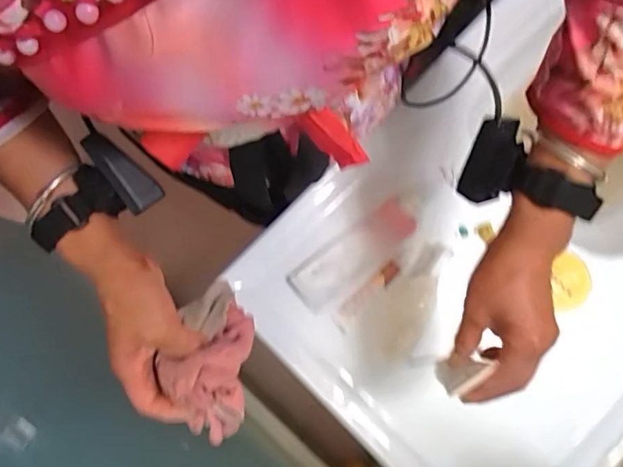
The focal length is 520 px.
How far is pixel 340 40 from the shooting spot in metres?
0.27

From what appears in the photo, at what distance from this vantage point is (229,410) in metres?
0.42

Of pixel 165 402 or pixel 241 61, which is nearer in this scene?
pixel 241 61

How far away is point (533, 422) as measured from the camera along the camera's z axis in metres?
0.61

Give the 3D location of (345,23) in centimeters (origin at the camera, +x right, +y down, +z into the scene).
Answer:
(1.7, -10.5, 25.6)

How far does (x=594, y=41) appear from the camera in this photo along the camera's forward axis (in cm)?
33.0

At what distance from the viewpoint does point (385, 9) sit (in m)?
0.25

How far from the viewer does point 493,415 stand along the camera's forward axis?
61.8cm

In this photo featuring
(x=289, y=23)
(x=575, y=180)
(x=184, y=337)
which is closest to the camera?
(x=289, y=23)

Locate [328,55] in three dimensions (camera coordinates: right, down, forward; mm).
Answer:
(9, -95, 275)

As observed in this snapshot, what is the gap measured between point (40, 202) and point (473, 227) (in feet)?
1.53

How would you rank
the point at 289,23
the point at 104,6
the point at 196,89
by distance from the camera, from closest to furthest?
the point at 104,6
the point at 289,23
the point at 196,89

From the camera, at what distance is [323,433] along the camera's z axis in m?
1.20

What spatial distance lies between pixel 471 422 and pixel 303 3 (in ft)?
1.75

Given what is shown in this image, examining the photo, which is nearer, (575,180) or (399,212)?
(575,180)

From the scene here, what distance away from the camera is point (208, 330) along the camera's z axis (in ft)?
1.46

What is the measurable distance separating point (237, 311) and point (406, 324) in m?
0.23

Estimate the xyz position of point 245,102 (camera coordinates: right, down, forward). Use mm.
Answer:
(-40, -79, 308)

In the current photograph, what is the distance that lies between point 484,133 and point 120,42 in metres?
0.27

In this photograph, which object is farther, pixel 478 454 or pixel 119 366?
pixel 478 454

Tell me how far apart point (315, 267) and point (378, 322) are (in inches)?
3.82

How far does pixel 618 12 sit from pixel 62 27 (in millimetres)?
316

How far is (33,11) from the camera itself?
0.23 metres
